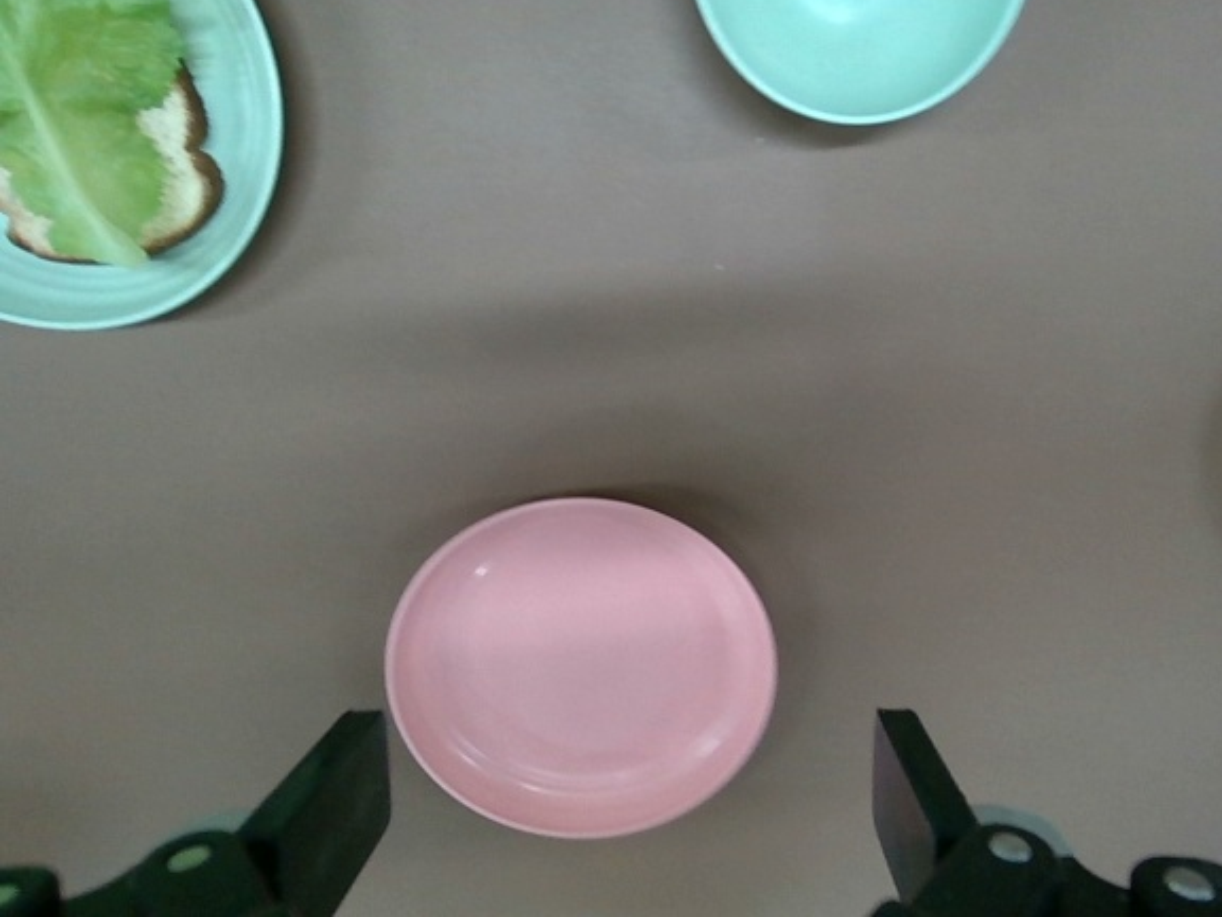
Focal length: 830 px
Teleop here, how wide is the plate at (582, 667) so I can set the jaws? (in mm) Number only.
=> 199
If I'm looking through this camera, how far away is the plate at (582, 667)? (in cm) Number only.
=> 44.8
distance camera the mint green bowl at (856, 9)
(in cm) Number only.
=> 35.8
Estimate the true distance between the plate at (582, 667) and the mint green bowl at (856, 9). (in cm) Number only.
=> 35.3
